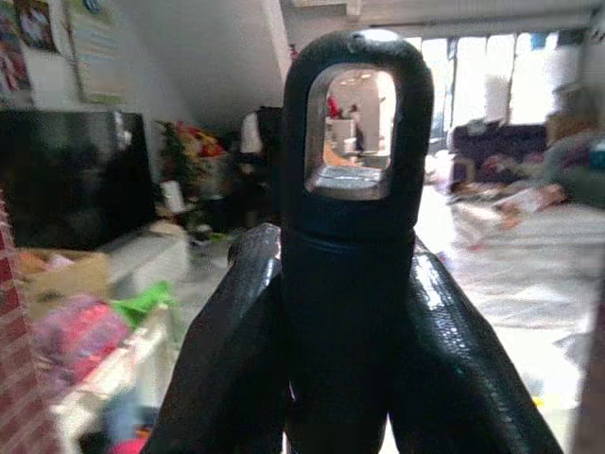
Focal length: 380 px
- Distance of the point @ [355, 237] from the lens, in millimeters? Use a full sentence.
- The image puts the point @ [355, 237] at a depth of 58 millimetres.
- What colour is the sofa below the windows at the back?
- The sofa is dark purple.
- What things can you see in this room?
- There is a dark flat screen, a cardboard box, a pink bundle, a dark sofa by the windows and things lying on the floor, all behind a black gripper.
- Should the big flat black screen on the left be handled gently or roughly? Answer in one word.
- Gently
